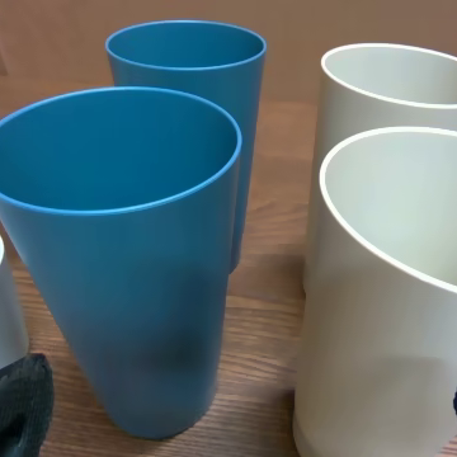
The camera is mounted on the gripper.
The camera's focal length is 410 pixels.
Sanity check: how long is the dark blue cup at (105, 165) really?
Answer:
In the real world, the longest dimension of the dark blue cup at (105, 165) is about 13.5cm.
